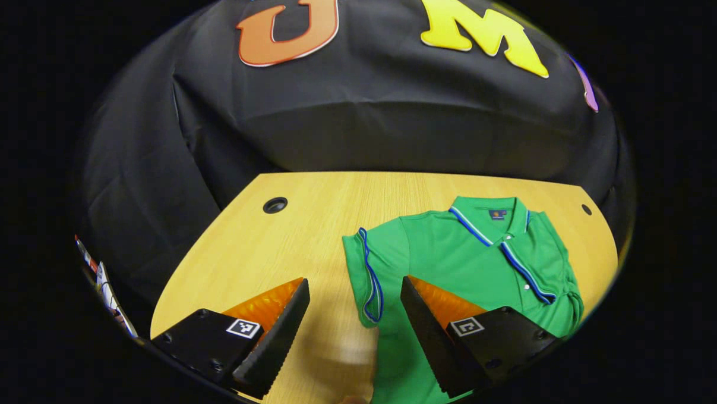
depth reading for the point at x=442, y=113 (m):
0.315
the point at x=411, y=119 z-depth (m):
0.336
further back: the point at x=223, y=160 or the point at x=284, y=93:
point at x=223, y=160
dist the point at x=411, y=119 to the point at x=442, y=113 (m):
0.066
